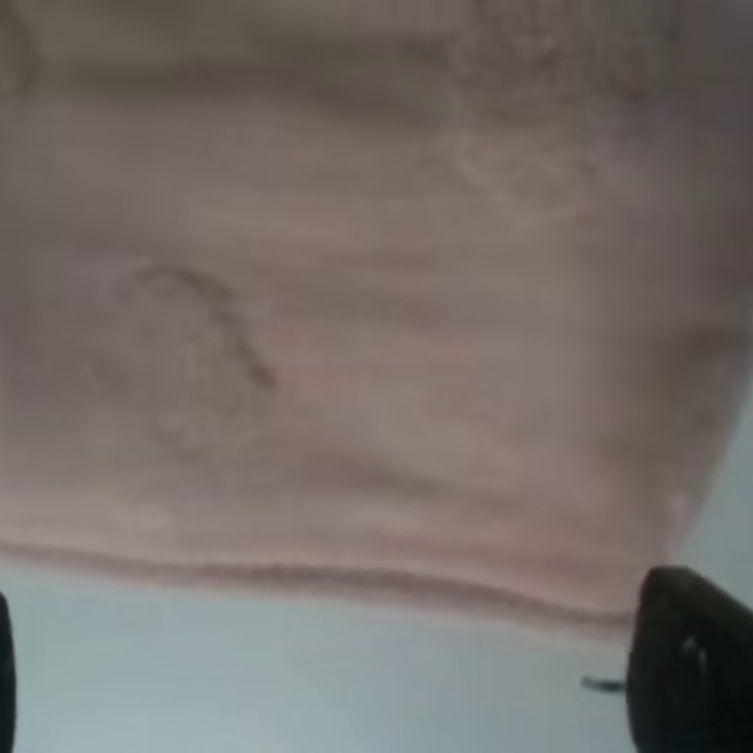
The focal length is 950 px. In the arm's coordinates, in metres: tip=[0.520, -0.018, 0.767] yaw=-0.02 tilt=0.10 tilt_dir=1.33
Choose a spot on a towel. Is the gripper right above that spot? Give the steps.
Towel: at (356, 298)
Going straight down, the gripper lands at: (296, 491)
Offset right in the image ≈ 0.009 m
Offset up in the image ≈ 0.034 m
Image right, in the arm's axes = (cos(yaw), sin(yaw)) = (cos(-0.02), sin(-0.02)) = (1.000, -0.020)
Image up, in the arm's axes = (-sin(yaw), cos(yaw)) = (0.020, 1.000)
Move = offset right × image right + offset up × image up = 0.009 × (1.000, -0.020) + 0.034 × (0.020, 1.000) = (0.010, 0.034) m
Target = tip + move = (0.520, -0.018) + (0.010, 0.034) = (0.530, 0.016) m
Length of the move = √(0.010² + 0.034²) = 0.035 m
Lined up (within 0.02 m)? 0.035 ≥ 0.02, so no
